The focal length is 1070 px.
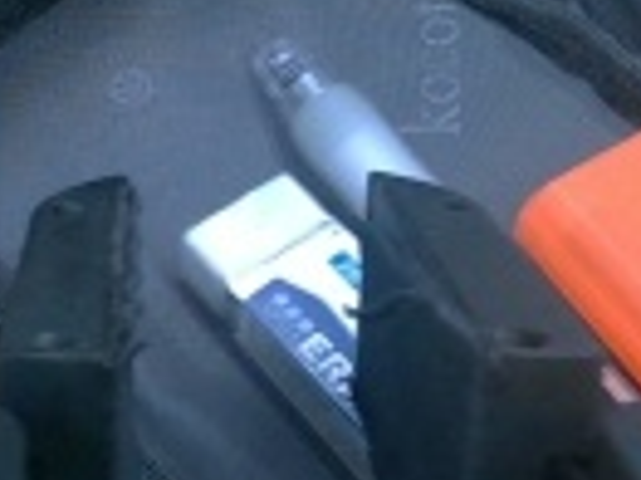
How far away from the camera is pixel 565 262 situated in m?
0.134

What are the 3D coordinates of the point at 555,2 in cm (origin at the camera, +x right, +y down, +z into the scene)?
(3.5, -3.6, 16.7)

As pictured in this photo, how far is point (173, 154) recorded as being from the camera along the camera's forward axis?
0.149 metres

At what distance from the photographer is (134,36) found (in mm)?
159

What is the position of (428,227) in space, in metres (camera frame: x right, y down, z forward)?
(0.009, -0.001, 0.092)

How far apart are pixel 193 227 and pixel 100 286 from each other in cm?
5.7

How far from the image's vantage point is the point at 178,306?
13.6 cm

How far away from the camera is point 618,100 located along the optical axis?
0.160m

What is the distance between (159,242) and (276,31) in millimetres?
42

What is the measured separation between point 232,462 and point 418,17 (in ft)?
0.252

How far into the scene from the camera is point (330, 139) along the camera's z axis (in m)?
0.146

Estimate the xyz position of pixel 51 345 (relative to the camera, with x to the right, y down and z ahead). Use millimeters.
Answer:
(-19, 7, 72)

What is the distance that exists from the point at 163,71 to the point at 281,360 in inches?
2.01

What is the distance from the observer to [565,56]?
0.163 m

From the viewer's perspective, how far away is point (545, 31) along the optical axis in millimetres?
163

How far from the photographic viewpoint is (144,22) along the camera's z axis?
16.1 centimetres

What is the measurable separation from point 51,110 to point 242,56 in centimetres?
3.0
